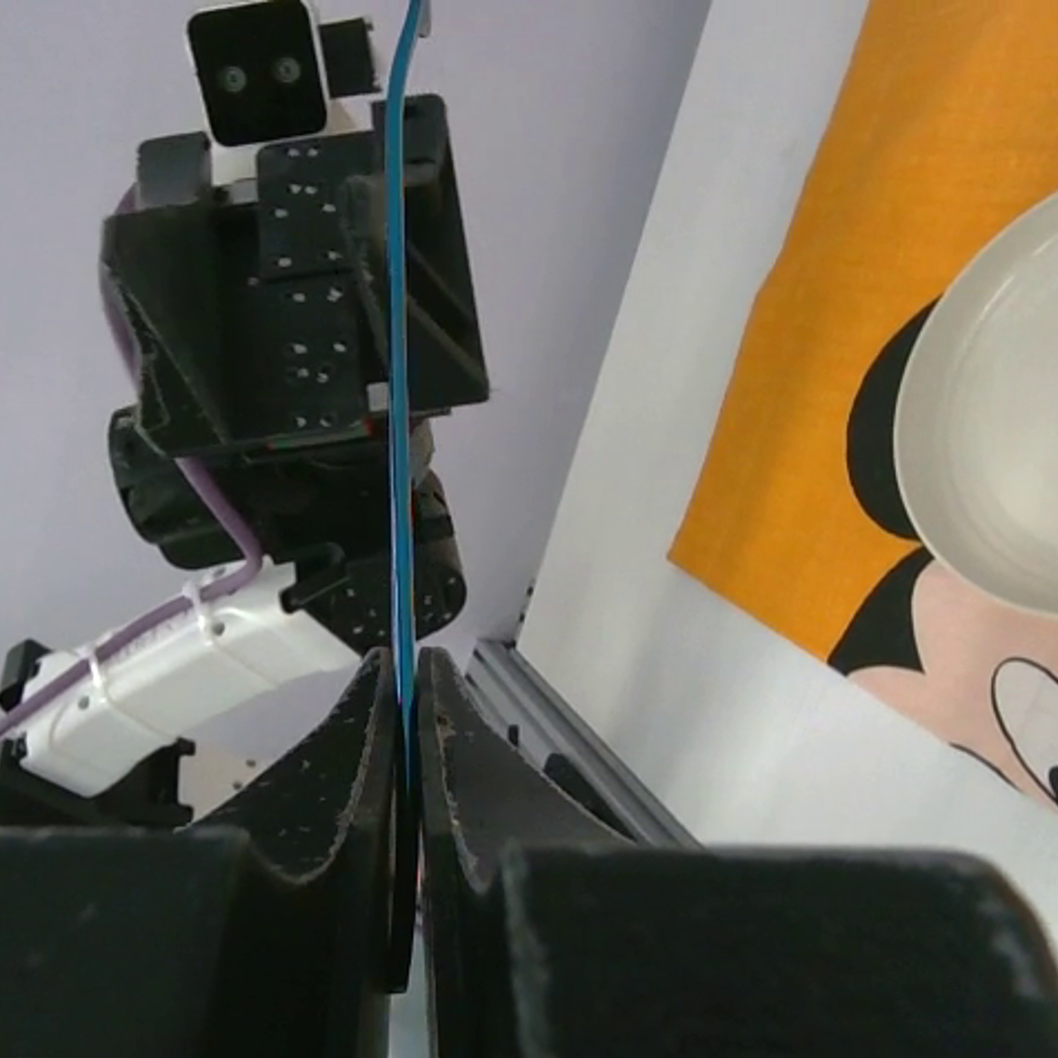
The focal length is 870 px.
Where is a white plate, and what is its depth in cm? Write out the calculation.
Pixel: (1019, 432)
Endpoints: (1019, 218), (1019, 605)
Size in the image = 605 - 218 = 387 px
Actual size: about 18.6 cm
Depth = focal length * actual size / size in the image = 870 * 18.6 / 387 = 41.8 cm
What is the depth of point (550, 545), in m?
0.841
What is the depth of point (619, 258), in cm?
85.0
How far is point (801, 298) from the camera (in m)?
0.571
